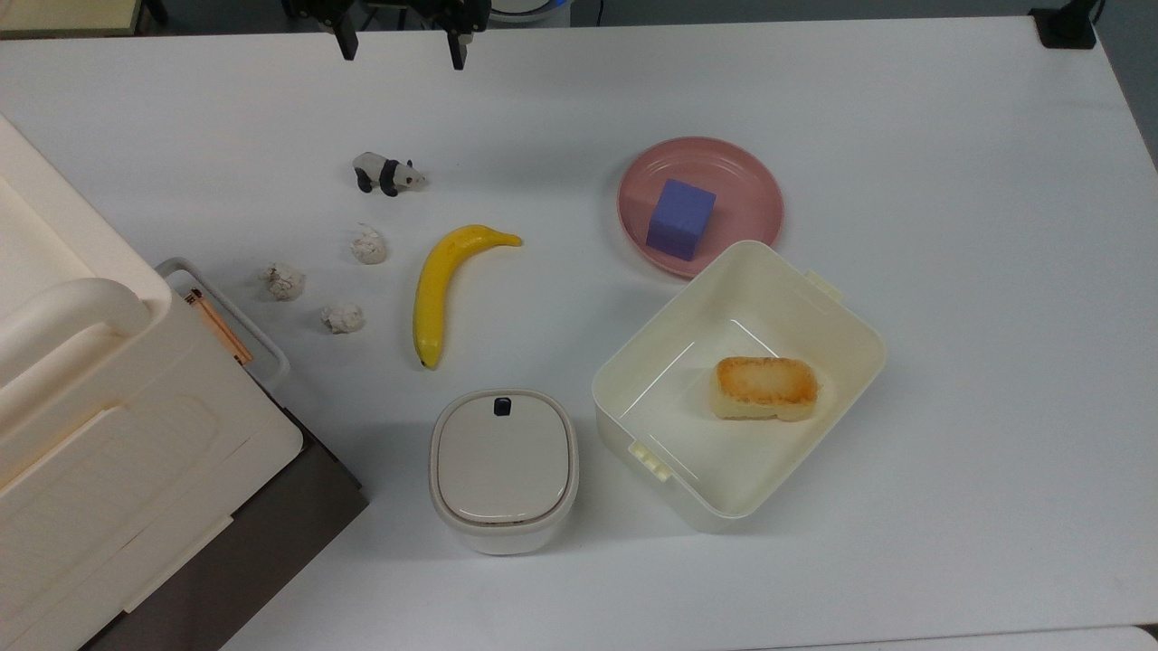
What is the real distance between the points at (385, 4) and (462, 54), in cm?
7.0
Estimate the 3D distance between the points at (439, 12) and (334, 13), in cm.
8.4
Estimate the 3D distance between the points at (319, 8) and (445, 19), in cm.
10.2
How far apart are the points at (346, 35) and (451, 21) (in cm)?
9.7
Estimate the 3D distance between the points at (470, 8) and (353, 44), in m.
0.125
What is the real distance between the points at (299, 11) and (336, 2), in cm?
3.9
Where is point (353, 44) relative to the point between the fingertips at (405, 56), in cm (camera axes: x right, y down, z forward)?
-4.2, -0.8, -0.5
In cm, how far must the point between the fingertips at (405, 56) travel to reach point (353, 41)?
4.3
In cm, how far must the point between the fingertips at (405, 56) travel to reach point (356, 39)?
4.4
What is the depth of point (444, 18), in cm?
60.6
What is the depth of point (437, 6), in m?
0.602
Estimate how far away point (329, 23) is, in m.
0.627
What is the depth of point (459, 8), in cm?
62.2
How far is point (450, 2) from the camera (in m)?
0.617
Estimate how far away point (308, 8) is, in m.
0.617
